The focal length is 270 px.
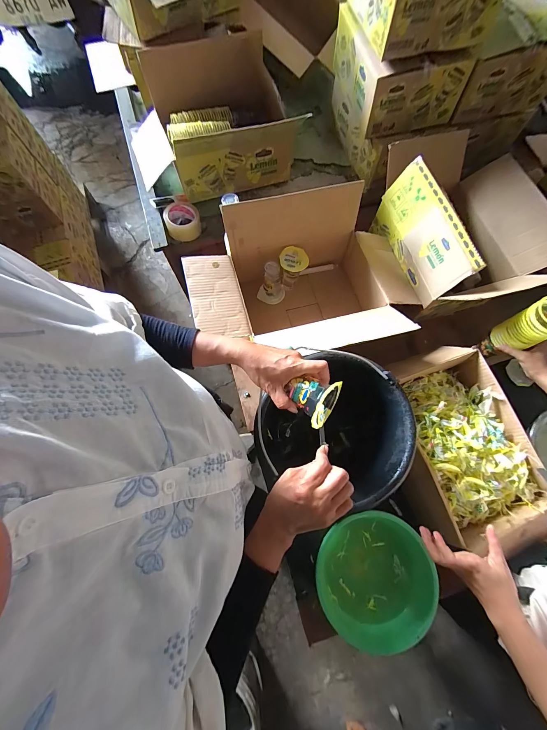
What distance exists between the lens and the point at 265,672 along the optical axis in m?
0.961

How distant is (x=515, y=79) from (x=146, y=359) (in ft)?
3.615

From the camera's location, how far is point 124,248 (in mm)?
1648

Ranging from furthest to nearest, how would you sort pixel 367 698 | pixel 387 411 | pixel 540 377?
pixel 367 698, pixel 540 377, pixel 387 411

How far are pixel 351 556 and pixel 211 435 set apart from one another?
1.719 ft

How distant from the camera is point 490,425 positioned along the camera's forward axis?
595 millimetres

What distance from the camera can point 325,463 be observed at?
0.346 m

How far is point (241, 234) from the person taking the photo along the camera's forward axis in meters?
0.661

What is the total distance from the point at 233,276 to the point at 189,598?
60.5cm

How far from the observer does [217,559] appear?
23.1 cm

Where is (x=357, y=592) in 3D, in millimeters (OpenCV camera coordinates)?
(174, 473, 568)

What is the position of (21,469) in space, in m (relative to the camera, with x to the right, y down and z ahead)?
(-0.141, 0.058, 0.152)

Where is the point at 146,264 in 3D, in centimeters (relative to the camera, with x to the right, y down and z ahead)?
(-74.5, -58.8, 159.3)

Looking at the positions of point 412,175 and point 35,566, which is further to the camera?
point 412,175

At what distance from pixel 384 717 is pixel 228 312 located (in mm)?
1593

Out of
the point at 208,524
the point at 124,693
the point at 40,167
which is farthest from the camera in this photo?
the point at 40,167

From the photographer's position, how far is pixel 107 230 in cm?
166.2

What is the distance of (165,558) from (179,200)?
89.2 centimetres

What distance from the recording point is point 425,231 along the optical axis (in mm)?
655

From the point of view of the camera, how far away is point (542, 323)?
0.541 m

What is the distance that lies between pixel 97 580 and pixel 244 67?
1.105 m

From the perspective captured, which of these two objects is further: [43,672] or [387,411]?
[387,411]

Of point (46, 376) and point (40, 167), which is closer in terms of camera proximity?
point (46, 376)
